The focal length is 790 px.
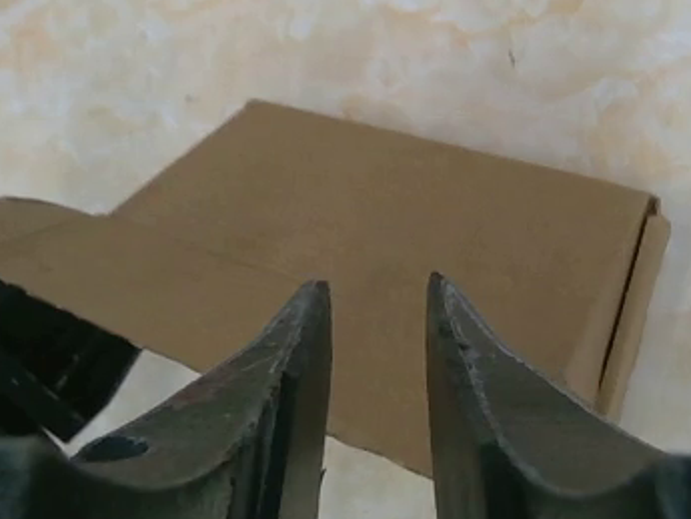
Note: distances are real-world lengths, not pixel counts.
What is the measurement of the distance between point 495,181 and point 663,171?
0.077m

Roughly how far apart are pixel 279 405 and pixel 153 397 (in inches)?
12.44

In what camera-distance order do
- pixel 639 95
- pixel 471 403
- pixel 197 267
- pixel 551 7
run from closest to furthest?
pixel 471 403, pixel 197 267, pixel 639 95, pixel 551 7

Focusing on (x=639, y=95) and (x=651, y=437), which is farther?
(x=639, y=95)

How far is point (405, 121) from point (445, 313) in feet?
0.819

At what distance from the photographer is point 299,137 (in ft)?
1.070

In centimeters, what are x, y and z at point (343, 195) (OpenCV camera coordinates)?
(0.0, -2.4, 29.3)

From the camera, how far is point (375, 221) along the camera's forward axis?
0.917 ft

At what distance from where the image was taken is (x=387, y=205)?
28.6 centimetres

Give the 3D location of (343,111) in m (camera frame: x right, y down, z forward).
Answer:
(-0.001, -0.072, 0.376)

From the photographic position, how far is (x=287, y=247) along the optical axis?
273mm

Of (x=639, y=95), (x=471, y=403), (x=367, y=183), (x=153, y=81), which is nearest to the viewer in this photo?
(x=471, y=403)

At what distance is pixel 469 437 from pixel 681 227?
0.256 metres

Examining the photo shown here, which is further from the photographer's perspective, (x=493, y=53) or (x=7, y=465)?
(x=493, y=53)

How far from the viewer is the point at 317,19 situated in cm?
39.1

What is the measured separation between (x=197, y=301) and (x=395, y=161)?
108mm

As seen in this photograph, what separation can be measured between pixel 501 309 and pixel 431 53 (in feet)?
0.544

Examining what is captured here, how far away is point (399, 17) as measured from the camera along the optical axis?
1.222ft

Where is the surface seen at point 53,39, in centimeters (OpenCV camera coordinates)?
(-17.3, -13.1, 46.5)

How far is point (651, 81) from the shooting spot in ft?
1.042

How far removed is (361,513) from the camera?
0.339 metres

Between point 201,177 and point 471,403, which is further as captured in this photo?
point 201,177

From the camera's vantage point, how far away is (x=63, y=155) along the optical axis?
445 mm
